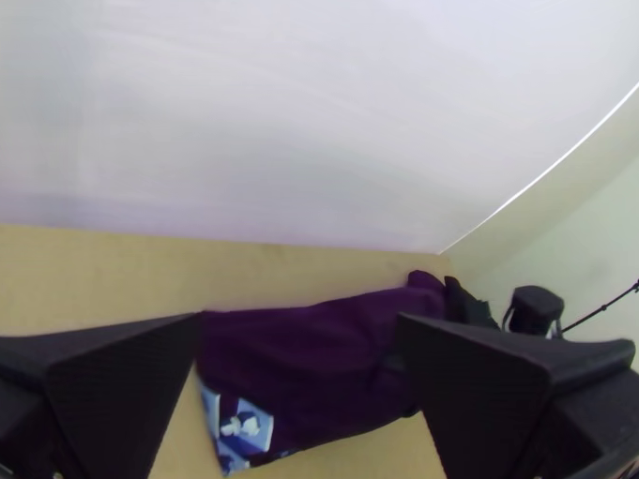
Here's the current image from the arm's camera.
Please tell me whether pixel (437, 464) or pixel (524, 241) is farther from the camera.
Probably pixel (524, 241).

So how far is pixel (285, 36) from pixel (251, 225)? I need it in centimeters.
approx 43.2 cm

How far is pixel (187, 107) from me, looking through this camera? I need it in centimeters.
Somewhere near 40.2 cm.

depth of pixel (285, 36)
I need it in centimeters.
I'd estimate 36.0 cm.

